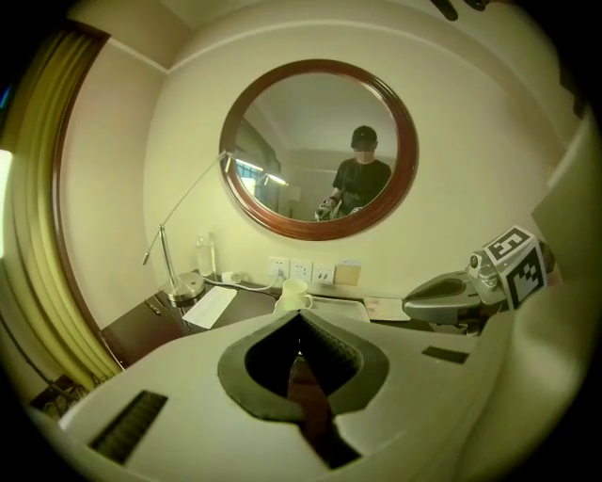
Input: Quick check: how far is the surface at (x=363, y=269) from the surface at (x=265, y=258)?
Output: About 41.8 centimeters
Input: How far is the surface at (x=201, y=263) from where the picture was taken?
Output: About 61.1 centimeters
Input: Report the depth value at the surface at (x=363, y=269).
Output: About 54.7 centimeters
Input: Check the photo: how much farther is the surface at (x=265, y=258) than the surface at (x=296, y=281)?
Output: About 12.2 centimeters
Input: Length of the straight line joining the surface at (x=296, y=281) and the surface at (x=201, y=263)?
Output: About 48.1 centimeters
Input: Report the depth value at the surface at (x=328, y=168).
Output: About 48.2 centimeters
